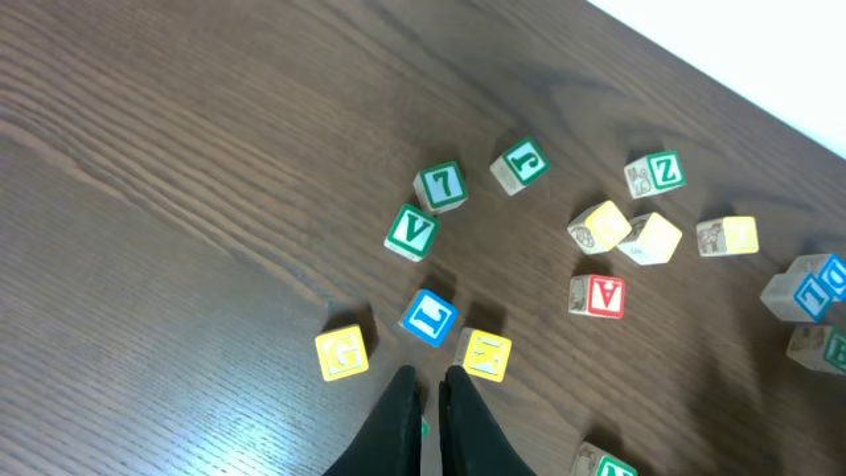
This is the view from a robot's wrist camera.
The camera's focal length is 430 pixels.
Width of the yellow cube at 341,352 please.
Roughly 3cm.
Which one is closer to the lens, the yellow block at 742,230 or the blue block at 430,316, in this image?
The blue block.
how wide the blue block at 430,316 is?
Roughly 3cm.
